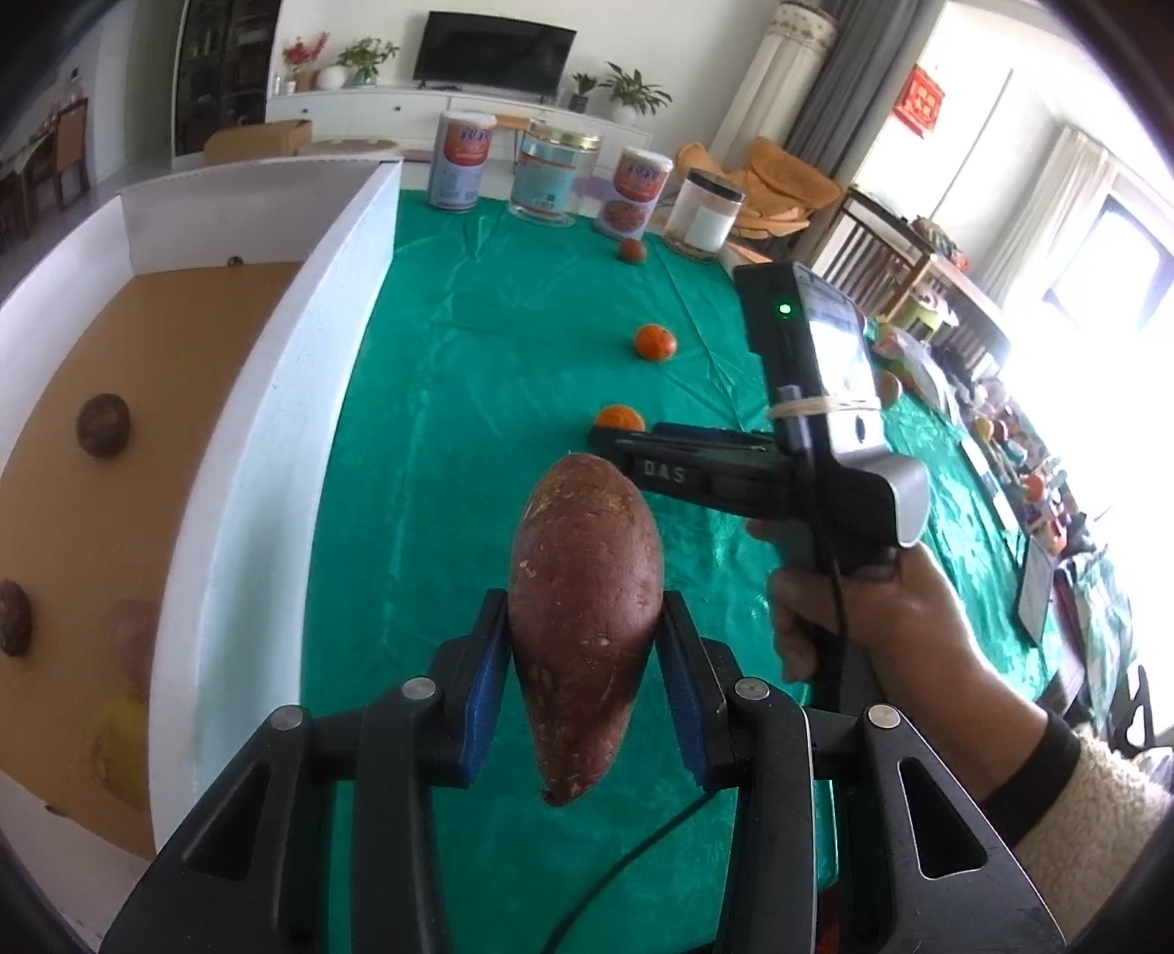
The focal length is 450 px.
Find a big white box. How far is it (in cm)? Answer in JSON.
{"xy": [279, 412], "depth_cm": 13.4}
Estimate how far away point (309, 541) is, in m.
0.186
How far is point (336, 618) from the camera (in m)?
0.176
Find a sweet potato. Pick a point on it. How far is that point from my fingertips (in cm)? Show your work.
Where the fingertips would meet: at (581, 603), depth: about 13.1 cm
Sweet potato: at (585, 624), depth: about 9.3 cm
Ahead = object depth - fingertip depth = 9.3 - 13.1 = -3.8 cm
Right of the fingertips: about 0.1 cm
Down from the fingertips: about -0.5 cm
Straight-line distance = sqrt(ahead^2 + right^2 + down^2) = sqrt((-3.8)^2 + 0.1^2 + (-0.5)^2) = 3.8 cm
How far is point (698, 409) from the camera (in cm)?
34.1
